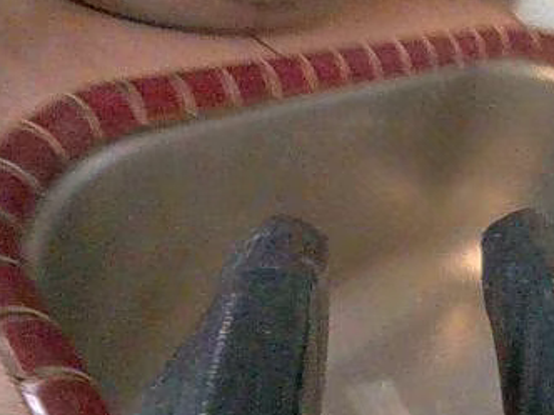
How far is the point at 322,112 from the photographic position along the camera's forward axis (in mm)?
292

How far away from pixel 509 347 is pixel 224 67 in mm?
207

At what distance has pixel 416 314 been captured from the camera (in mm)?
378

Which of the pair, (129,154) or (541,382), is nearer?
(541,382)

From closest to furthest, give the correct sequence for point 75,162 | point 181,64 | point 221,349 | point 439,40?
point 221,349 < point 75,162 < point 181,64 < point 439,40

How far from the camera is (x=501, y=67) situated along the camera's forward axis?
348 mm

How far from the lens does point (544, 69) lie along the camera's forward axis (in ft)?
1.14

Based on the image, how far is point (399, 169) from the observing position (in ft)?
1.13

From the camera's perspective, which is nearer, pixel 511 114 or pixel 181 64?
pixel 181 64

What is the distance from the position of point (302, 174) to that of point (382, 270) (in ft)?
0.33

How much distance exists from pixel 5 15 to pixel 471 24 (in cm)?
22.8

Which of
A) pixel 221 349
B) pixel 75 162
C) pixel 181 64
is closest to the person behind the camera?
pixel 221 349

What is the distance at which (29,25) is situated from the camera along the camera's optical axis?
0.27 metres

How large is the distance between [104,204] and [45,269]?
0.170 feet

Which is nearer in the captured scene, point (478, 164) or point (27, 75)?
point (27, 75)

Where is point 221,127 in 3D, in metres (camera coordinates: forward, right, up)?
(0.261, -0.021, 0.031)

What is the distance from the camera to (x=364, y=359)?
0.35 meters

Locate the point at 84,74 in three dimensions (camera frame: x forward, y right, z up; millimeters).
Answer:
(244, -67, 47)

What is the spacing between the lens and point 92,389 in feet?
0.46

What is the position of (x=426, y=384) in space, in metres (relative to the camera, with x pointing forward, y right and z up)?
(0.348, 0.078, -0.093)

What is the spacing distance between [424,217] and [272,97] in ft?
0.47

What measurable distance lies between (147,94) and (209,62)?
0.116ft

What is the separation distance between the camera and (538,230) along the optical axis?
0.08 metres
